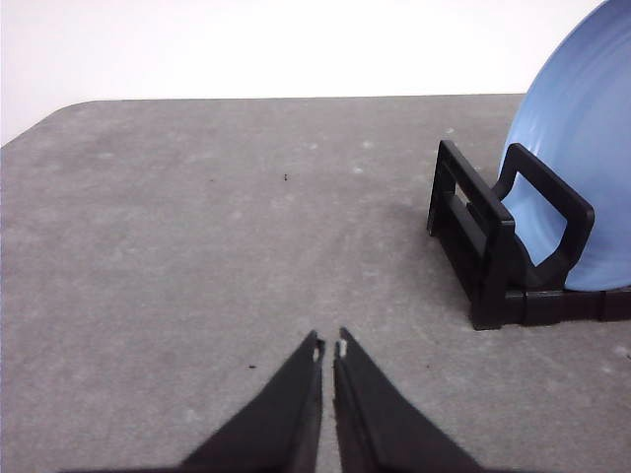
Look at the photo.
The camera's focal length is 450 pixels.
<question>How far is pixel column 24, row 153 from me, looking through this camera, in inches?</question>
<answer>20.8</answer>
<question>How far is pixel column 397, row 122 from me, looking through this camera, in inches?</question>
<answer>23.5</answer>
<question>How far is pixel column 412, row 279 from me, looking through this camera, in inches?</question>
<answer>12.8</answer>
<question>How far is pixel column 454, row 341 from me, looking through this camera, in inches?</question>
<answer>10.8</answer>
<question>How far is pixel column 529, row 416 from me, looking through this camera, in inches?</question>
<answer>9.1</answer>
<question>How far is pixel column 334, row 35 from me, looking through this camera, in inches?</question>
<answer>26.0</answer>
